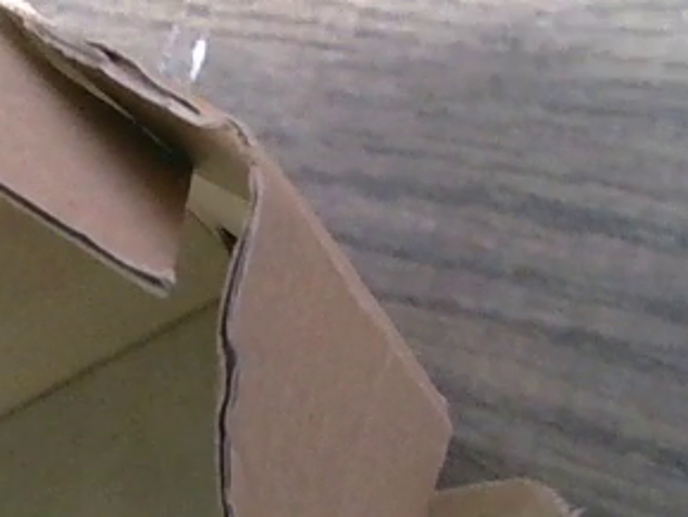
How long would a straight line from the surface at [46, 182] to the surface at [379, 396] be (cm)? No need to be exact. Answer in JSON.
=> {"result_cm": 5}
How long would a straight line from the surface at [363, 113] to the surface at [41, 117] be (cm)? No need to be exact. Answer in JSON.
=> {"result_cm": 12}
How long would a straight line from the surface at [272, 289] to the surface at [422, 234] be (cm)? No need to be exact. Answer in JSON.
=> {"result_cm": 10}
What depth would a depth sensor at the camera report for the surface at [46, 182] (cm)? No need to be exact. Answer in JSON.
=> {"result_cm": 9}
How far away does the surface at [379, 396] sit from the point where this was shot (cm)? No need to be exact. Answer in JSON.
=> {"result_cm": 12}
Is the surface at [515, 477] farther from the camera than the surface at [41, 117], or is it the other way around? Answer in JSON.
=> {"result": "surface at [515, 477]"}
